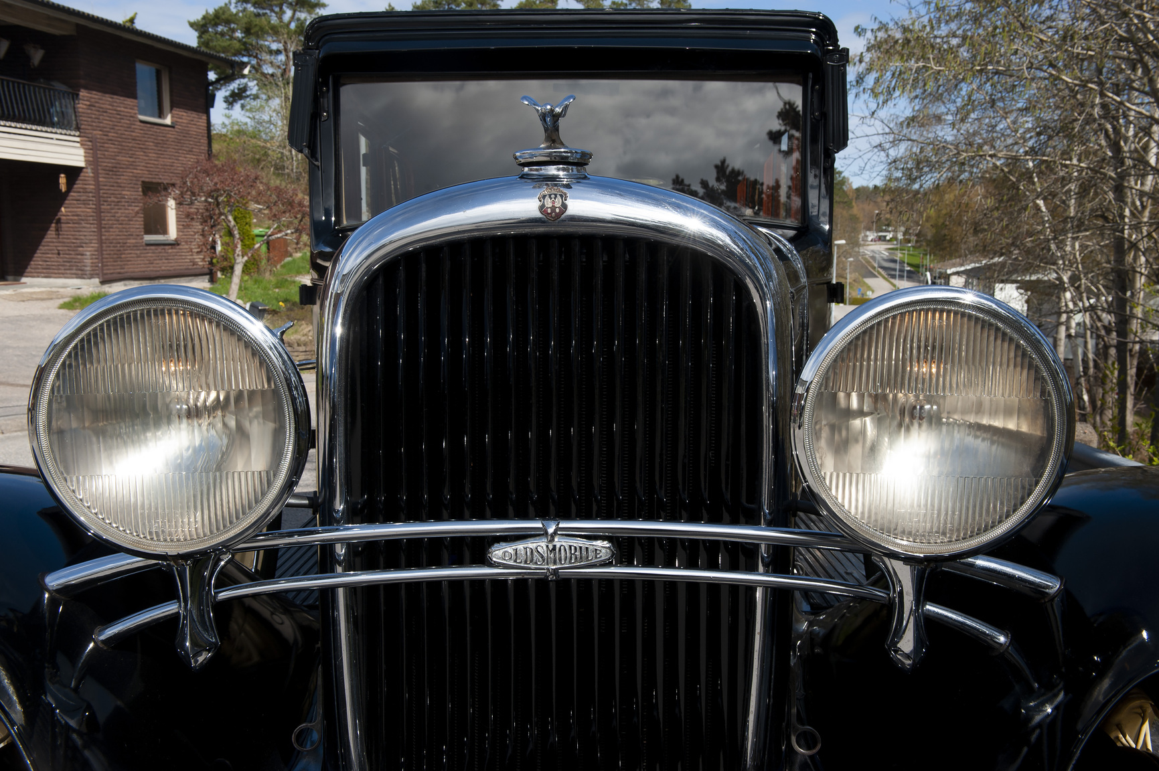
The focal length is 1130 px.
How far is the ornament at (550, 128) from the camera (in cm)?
134.0
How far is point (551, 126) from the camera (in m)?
1.295
